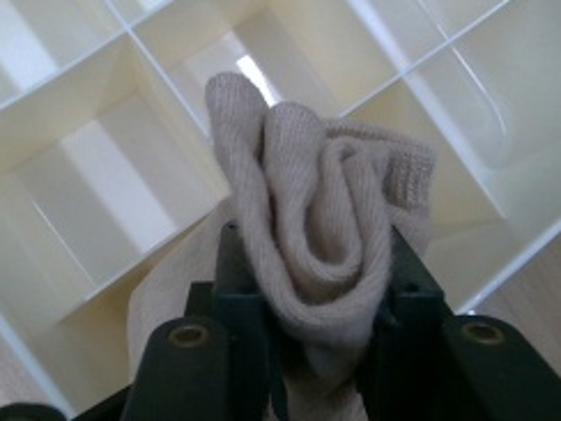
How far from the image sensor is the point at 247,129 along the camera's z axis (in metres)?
0.082

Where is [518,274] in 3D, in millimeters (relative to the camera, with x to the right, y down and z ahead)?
(102, 28, 219)

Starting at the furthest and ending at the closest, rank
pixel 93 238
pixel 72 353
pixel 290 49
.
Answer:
pixel 290 49 → pixel 93 238 → pixel 72 353

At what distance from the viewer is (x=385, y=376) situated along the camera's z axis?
0.245ft

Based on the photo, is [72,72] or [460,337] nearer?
[460,337]

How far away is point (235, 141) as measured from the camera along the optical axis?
0.080 metres

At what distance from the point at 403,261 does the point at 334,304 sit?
0.65 inches

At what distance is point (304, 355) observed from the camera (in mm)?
80

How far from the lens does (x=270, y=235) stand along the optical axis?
7.8 cm

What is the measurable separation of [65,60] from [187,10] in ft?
0.189

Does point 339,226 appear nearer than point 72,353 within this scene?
Yes

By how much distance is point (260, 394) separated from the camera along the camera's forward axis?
7.3 centimetres

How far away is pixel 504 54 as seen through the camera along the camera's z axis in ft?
0.667

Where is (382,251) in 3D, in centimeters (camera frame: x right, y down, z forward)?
(1.6, 0.6, 7.8)

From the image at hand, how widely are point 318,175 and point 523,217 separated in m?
0.099

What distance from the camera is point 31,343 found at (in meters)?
0.106

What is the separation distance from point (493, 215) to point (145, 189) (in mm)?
122

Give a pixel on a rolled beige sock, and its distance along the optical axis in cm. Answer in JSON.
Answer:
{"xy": [327, 219], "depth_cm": 8.1}
